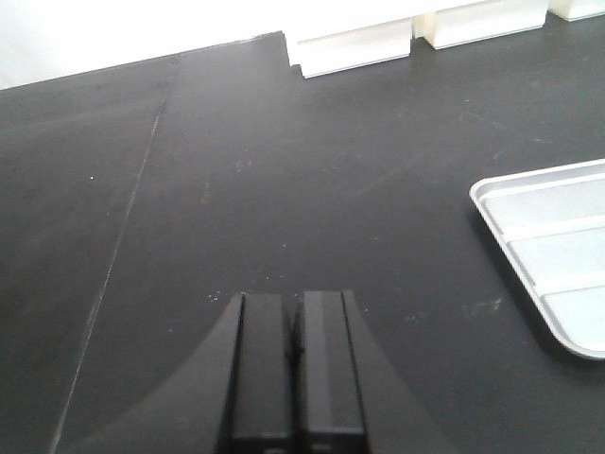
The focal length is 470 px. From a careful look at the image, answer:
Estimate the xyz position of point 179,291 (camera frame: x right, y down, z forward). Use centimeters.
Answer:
(-7.8, 5.8, 31.6)

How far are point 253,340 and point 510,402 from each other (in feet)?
0.583

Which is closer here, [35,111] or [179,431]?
[179,431]

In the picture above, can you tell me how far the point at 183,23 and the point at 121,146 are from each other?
0.951 feet

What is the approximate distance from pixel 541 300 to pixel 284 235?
0.169 meters

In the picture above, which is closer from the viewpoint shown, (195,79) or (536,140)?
(536,140)

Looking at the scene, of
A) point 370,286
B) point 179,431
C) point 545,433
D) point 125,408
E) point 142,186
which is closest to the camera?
point 179,431

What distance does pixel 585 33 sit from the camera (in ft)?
1.689

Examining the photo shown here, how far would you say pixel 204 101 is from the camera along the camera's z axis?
563mm

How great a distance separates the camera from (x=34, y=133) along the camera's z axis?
583mm

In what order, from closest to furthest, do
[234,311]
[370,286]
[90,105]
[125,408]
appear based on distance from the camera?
1. [234,311]
2. [125,408]
3. [370,286]
4. [90,105]

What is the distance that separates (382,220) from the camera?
334mm

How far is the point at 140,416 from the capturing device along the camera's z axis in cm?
6.9

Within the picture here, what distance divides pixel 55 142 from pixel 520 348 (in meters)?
0.525

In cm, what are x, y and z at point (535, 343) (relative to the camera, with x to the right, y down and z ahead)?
(12.4, 7.0, 23.9)

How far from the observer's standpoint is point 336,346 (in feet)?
0.297

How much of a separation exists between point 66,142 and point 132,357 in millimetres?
354

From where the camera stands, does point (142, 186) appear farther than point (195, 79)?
No

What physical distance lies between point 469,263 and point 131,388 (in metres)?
0.212

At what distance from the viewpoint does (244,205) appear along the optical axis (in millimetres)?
380

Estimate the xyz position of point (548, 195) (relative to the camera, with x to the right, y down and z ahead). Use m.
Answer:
(0.173, -0.008, 0.317)

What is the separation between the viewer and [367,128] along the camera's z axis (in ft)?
1.446

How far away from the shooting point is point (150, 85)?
638 mm
